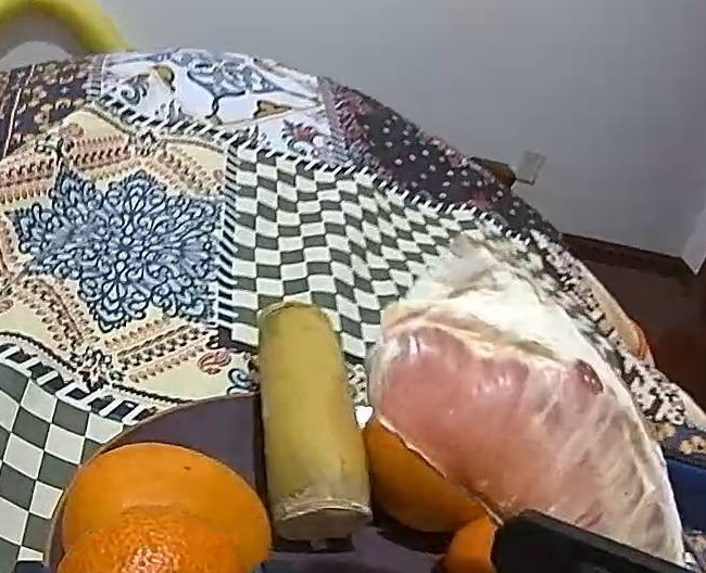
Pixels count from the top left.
Q1. closest to cam between the spot at pixel 11,463 and the spot at pixel 67,428?
A1. the spot at pixel 11,463

Q2. closest to cam between the spot at pixel 137,27 and the spot at pixel 379,394?
A2. the spot at pixel 379,394

Q3. The spot at pixel 11,463 is how far from the spot at pixel 466,432?
A3. approximately 16.1 cm

